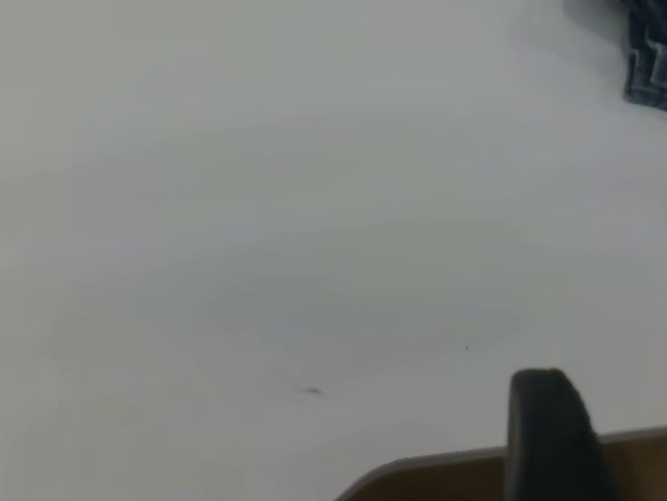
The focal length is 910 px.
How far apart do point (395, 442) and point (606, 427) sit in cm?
8.9

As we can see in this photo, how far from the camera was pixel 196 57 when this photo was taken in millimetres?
500

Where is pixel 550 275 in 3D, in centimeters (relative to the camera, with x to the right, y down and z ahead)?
(10.1, 1.2, 42.0)

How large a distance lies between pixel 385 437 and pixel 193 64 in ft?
0.77

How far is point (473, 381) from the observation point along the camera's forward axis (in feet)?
1.28

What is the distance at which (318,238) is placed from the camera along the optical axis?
42.9cm

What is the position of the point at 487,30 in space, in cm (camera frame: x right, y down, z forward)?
(8.5, -12.2, 49.8)

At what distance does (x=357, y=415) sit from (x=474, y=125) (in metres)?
0.17

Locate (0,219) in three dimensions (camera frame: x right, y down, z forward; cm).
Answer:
(-16.1, -1.5, 45.0)

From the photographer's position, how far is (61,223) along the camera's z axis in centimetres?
44.7

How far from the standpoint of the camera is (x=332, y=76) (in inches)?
19.10

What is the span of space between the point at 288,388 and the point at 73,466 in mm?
94

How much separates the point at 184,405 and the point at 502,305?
0.15 meters

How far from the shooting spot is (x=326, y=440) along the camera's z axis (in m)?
0.38

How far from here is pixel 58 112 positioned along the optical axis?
0.48 m

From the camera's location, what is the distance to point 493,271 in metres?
0.42

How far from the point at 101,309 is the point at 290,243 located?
9.1cm

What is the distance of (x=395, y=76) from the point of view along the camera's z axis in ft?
1.60
